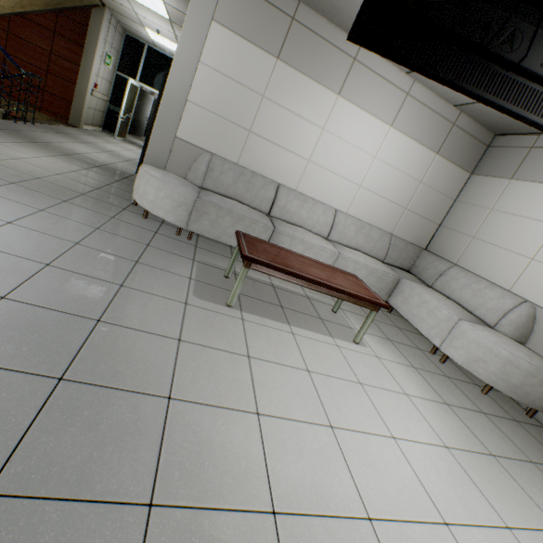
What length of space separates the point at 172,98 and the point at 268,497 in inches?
175

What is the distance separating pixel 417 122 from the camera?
4.67 metres

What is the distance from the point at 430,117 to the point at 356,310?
10.9 feet

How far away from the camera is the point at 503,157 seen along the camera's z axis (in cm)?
473

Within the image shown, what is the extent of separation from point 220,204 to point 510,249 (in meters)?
4.12

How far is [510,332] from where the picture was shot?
144 inches

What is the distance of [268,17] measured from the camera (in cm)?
381

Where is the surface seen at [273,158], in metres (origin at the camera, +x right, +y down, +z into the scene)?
(0.03, -1.73, 4.50)

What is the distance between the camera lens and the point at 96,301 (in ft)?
6.59

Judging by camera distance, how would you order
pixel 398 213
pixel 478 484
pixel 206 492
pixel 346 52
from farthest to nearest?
pixel 398 213
pixel 346 52
pixel 478 484
pixel 206 492

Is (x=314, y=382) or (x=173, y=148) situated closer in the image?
(x=314, y=382)

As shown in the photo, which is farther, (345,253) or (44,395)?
(345,253)

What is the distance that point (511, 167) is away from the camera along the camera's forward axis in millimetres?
4543

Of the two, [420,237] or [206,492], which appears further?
[420,237]

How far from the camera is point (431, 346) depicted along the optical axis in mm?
4124

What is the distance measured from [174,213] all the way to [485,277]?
454 cm

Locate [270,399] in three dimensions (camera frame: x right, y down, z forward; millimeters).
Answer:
(-5, 791, 1854)

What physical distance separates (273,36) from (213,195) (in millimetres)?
2255

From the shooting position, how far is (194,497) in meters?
1.18

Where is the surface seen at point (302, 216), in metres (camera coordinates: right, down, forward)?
(0.48, -0.87, 4.67)

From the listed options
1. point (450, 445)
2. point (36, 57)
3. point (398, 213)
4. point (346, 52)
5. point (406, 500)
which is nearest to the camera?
point (406, 500)

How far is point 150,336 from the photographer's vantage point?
1.92 meters

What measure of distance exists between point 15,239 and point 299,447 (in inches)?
98.3
